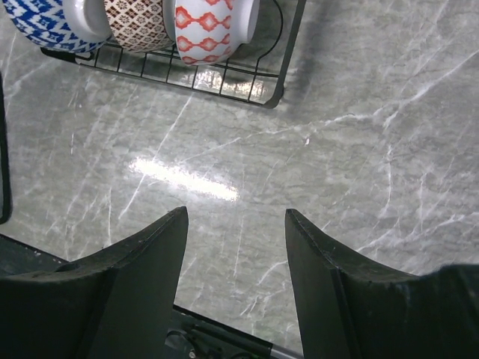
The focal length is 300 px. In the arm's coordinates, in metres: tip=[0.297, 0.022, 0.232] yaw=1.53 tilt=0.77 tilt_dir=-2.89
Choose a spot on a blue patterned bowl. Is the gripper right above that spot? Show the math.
Blue patterned bowl: pixel (39, 19)
Spot straight below the gripper: (292, 167)
Offset right in the picture ≈ -0.207 m
Offset up in the picture ≈ 0.142 m
Picture right, in the arm's axes = (cos(yaw), sin(yaw)) = (cos(1.53), sin(1.53)) = (0.041, 0.999)
Picture up, in the arm's axes = (-sin(yaw), cos(yaw)) = (-0.999, 0.041)
Move = offset right × picture right + offset up × picture up = -0.207 × (0.041, 0.999) + 0.142 × (-0.999, 0.041) = (-0.150, -0.201) m
Goal = tip + move = (0.297, 0.022) + (-0.150, -0.201) = (0.147, -0.179) m
Distance to move = √((-0.150)² + (-0.201)²) = 0.251 m
Lined up (within 0.02 m)? 0.251 ≥ 0.02, so no
